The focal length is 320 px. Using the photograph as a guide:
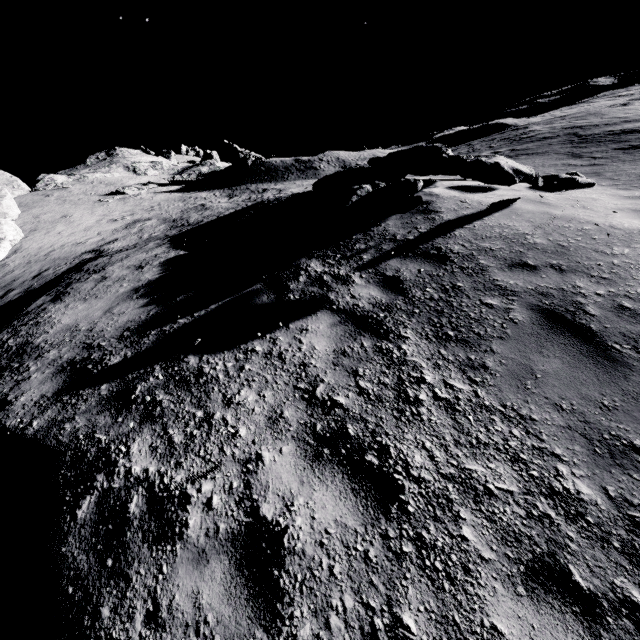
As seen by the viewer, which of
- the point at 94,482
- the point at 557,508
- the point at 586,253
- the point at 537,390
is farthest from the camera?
the point at 586,253

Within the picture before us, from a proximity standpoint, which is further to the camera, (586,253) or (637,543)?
(586,253)

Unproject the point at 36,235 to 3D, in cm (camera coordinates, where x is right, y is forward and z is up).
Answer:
(-2047, 2311, 610)

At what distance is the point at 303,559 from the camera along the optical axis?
2.30m

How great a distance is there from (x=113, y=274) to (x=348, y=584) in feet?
32.5

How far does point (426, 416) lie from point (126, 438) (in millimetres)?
3012

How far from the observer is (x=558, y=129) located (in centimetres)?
1761

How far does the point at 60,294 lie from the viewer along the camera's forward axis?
8.49 m

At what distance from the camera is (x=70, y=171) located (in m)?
49.1

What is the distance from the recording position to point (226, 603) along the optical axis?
84.3 inches

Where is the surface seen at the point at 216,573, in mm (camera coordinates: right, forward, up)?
(-734, 2270, -1798)

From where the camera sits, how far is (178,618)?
210 centimetres

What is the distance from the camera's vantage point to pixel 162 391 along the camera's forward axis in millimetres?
3668

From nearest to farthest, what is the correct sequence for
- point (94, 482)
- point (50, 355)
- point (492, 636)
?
point (492, 636) < point (94, 482) < point (50, 355)

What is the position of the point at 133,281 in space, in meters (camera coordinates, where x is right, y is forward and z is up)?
(-4.82, 8.27, 0.99)

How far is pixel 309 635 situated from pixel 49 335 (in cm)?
682

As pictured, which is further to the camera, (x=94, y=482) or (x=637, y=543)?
(x=94, y=482)

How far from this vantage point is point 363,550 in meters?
2.33

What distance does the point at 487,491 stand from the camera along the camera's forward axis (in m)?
2.63

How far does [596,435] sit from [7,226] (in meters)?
31.8

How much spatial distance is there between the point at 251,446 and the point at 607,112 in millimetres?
28385

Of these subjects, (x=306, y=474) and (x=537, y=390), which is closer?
(x=306, y=474)

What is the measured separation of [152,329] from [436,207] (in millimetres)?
6443
